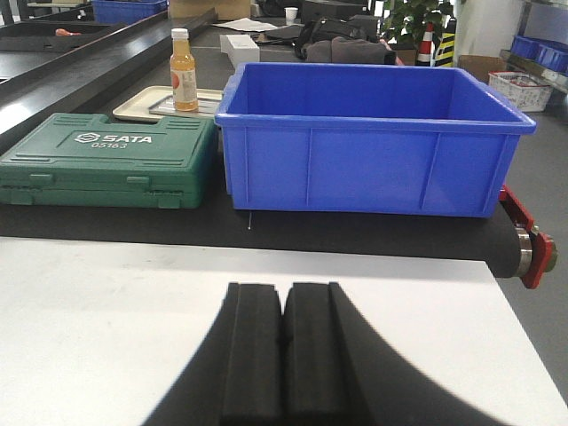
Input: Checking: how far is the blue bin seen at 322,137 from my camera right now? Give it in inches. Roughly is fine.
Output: 26
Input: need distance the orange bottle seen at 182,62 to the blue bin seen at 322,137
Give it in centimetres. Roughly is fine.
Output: 58
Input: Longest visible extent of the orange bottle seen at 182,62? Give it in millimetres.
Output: 196
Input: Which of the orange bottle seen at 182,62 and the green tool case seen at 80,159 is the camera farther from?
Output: orange bottle
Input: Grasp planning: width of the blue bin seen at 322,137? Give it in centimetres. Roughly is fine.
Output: 44
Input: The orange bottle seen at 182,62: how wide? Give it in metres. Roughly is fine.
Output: 0.06
